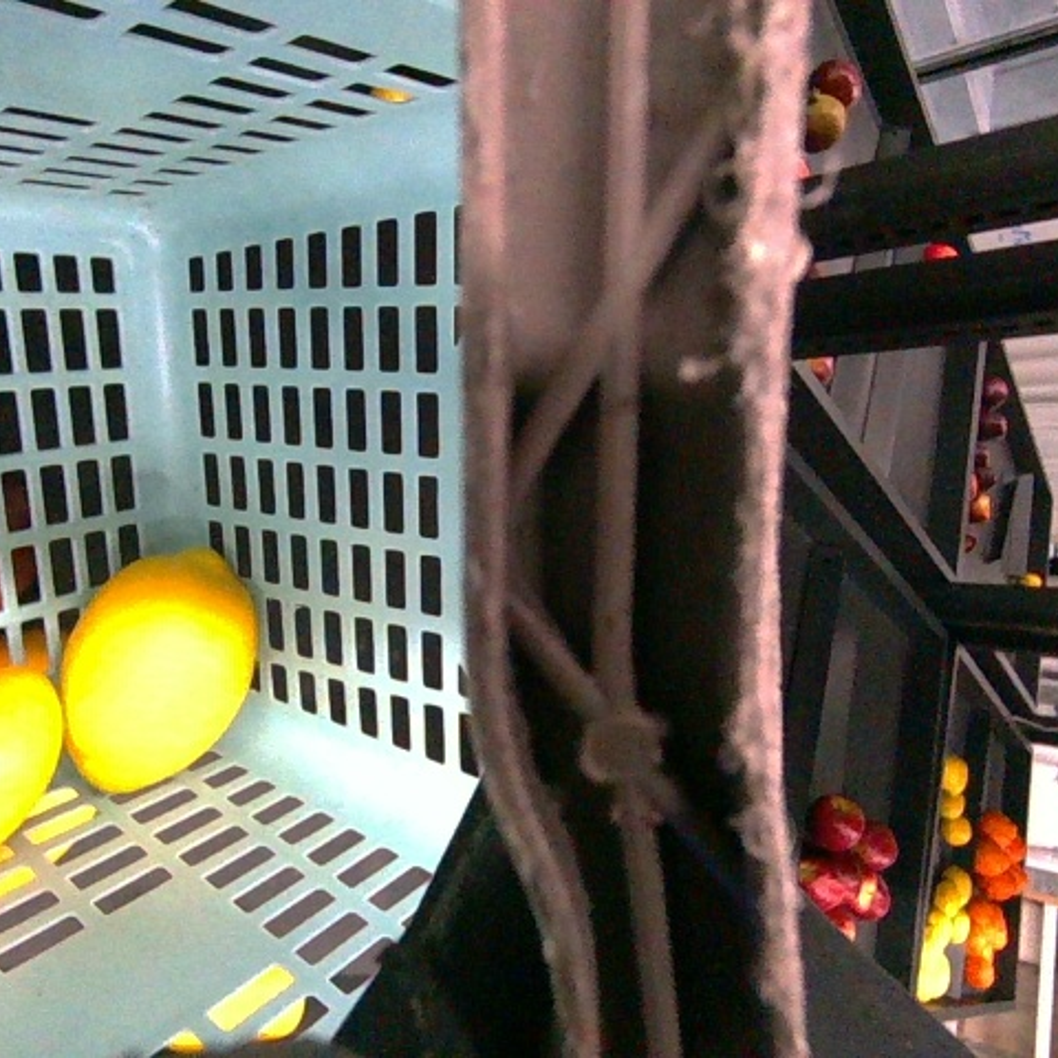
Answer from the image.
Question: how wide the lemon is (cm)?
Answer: I'd estimate 8.1 cm.

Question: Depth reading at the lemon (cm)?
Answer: The lemon sits about 29.3 cm away.

